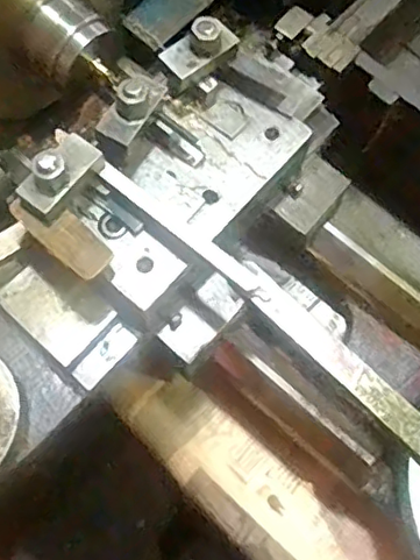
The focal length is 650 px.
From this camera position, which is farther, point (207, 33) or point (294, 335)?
point (294, 335)

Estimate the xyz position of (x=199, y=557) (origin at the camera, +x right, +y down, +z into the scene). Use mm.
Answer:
(-10, 248, 624)

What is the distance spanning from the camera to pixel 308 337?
46.9 cm

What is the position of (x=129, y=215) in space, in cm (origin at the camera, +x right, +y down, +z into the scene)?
(-5.3, -4.3, 42.7)

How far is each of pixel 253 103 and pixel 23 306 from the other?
0.706ft

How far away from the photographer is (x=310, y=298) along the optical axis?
73.7 cm

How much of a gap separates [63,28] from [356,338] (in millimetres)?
317

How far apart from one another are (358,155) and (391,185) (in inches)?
1.78

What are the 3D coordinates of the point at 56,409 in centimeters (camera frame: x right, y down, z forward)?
(-10.2, 8.4, 44.5)

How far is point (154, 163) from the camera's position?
44.3 cm

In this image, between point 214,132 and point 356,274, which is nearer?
point 214,132

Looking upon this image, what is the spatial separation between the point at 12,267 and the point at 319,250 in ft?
0.770

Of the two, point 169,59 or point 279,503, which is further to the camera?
point 279,503

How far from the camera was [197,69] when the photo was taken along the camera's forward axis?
43.0cm

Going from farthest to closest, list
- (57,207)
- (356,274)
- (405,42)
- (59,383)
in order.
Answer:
(405,42) > (356,274) > (59,383) > (57,207)

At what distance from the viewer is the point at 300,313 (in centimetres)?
47.1

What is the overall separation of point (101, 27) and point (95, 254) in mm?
157

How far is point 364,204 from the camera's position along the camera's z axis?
662mm

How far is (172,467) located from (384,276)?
23.6 centimetres

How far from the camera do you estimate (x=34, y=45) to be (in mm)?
426

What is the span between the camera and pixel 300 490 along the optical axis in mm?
550

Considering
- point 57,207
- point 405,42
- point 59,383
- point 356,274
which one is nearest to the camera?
point 57,207

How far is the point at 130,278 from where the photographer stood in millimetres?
420
